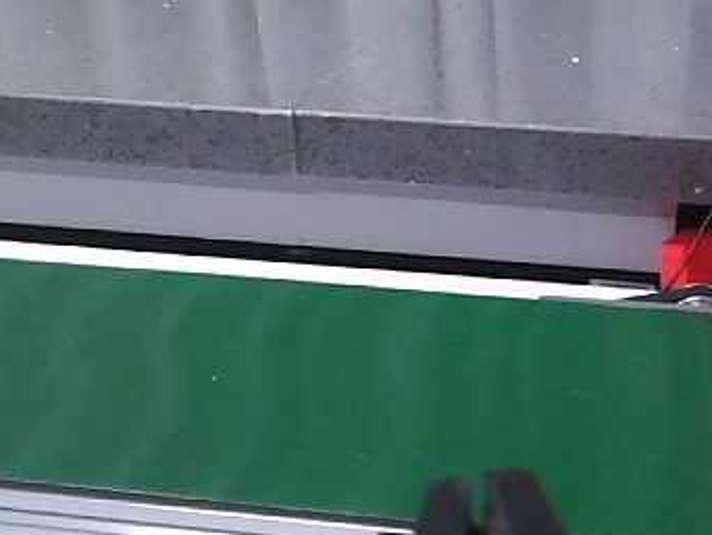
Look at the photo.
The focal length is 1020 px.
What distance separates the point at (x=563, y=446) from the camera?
32.8 centimeters.
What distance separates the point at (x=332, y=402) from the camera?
35.7 centimeters.
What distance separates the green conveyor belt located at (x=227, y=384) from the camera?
37.1 centimeters.
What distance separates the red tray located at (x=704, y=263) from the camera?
56.5 centimeters.
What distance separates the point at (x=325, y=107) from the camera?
58.9 centimeters.
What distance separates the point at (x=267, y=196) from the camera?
62.5 centimeters.
